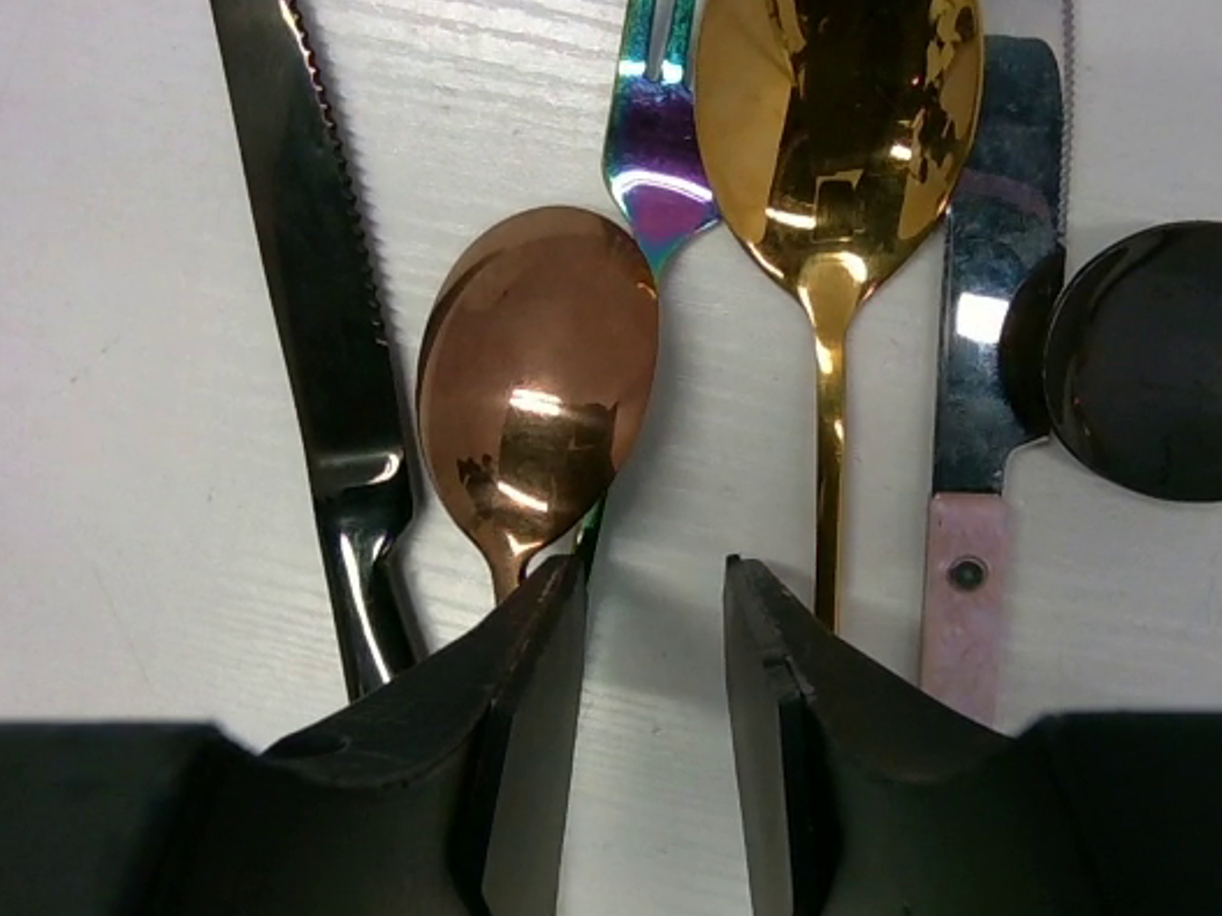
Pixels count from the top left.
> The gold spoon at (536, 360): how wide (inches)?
Roughly 1.4 inches.
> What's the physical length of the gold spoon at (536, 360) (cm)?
5.5 centimeters end to end.
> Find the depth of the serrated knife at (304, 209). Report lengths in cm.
Looks like 15.1 centimeters.
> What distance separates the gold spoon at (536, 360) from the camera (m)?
Maybe 0.140 meters.
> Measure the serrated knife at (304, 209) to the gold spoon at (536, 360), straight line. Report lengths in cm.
Around 4.9 centimeters, point to point.
